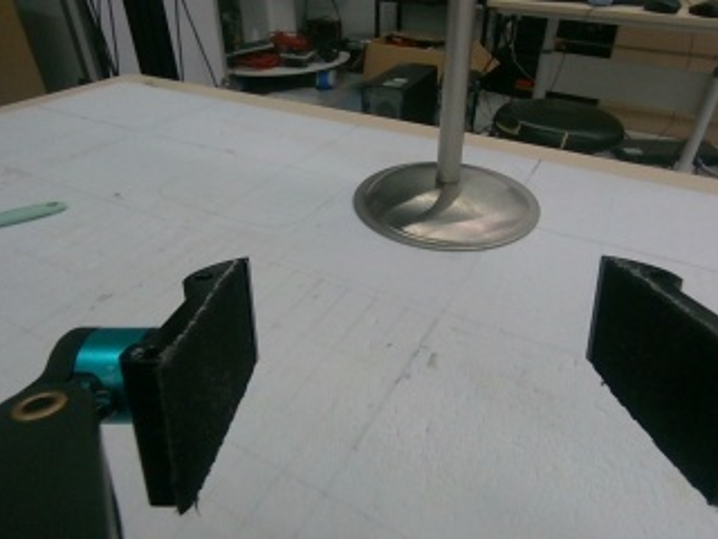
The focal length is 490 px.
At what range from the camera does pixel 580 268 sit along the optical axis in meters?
0.318

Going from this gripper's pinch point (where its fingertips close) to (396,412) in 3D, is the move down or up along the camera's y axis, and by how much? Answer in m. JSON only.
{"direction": "down", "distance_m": 0.060}

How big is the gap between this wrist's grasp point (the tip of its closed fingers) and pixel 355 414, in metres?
0.129

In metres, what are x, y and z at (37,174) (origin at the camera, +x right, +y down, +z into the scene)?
(-0.291, -0.086, 0.446)

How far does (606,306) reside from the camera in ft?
0.322

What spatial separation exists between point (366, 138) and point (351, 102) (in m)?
2.387

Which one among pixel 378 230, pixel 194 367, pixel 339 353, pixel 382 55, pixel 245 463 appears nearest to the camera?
pixel 194 367

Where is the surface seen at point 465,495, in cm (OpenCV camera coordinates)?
(4.3, 9.0, 19.3)

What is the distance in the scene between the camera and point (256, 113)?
0.581m

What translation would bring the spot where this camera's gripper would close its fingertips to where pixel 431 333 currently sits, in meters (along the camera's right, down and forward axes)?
(0.028, 0.029, 0.157)

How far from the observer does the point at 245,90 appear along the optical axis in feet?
9.436

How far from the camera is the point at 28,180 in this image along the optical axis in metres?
0.434

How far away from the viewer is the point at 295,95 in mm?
2841

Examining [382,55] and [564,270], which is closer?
[564,270]

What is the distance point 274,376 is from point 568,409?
142mm

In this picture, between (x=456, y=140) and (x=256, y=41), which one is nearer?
(x=456, y=140)

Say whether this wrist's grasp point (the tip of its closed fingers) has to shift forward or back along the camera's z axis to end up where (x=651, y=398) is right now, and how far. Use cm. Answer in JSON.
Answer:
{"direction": "back", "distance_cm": 2.9}

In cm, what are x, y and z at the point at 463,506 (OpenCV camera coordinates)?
(4.1, 9.2, 18.9)

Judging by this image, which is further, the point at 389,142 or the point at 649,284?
the point at 389,142

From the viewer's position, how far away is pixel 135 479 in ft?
0.657

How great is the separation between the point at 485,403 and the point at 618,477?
61 mm

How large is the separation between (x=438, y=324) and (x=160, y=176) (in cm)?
30.0

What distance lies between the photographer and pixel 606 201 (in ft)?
1.297

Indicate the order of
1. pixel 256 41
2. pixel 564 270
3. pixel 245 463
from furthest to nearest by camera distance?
pixel 256 41, pixel 564 270, pixel 245 463

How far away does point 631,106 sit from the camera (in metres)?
1.979

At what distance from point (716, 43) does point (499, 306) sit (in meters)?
2.114

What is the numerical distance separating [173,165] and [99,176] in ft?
0.209
